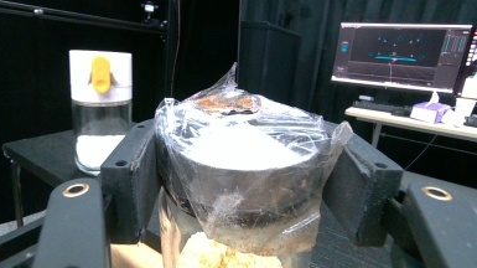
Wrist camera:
Going by the photo, to move the white-lidded jar to where the monitor is, would you go right or left?
=> right
The monitor narrower than 20 centimetres?
=> no
Moving the white-lidded jar toward the monitor: up or down, as seen in the picture?
=> up
